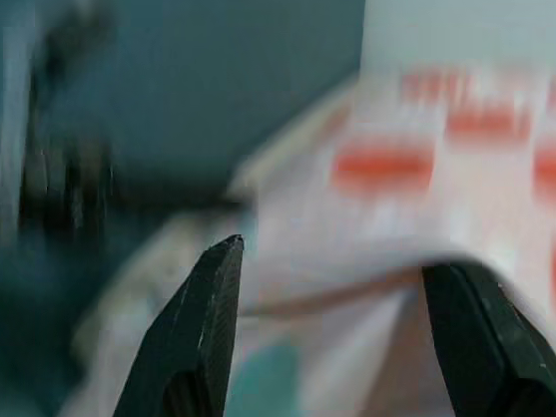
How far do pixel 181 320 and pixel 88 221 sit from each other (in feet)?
0.423

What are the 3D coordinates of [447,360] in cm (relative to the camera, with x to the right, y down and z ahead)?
(3.6, 3.2, 8.4)

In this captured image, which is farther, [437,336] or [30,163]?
[30,163]

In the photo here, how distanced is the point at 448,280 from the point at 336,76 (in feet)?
2.631

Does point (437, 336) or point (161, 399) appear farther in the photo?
point (437, 336)

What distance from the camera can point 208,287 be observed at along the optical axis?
0.083 meters

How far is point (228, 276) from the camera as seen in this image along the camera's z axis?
0.304 ft

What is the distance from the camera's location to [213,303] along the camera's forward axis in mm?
79

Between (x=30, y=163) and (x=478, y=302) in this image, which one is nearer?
(x=478, y=302)

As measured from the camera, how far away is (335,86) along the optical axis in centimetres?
83.0

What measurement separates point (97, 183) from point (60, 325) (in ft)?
0.868

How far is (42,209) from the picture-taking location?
0.175 metres

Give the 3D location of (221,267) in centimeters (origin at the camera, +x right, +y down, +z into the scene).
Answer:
(-1.2, 1.3, 8.9)

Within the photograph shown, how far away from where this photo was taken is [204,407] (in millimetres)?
74

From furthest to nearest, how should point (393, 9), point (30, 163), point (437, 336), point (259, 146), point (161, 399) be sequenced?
point (393, 9)
point (259, 146)
point (30, 163)
point (437, 336)
point (161, 399)

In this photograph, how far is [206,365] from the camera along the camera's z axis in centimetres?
7.1

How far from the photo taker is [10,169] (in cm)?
17.1

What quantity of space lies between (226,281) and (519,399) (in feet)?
0.193

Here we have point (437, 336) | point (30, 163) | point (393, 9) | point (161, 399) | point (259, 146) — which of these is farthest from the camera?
point (393, 9)

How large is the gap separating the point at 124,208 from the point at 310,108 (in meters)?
0.607

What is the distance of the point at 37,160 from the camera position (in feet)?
0.571

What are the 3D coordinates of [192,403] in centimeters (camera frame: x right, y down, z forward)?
(-1.5, 3.4, 7.2)
